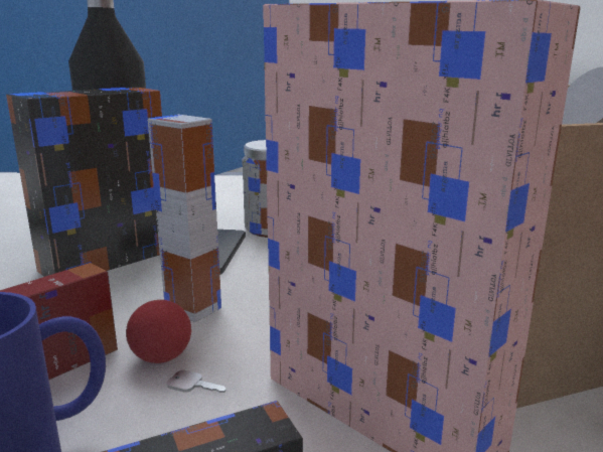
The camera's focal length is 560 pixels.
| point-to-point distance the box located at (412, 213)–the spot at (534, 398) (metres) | 0.214 |
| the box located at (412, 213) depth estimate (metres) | 0.322 |
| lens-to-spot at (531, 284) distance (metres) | 0.327 |
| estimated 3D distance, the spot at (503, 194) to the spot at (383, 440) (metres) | 0.202 |
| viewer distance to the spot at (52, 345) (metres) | 0.464 |
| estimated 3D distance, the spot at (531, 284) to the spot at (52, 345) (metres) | 0.371 |
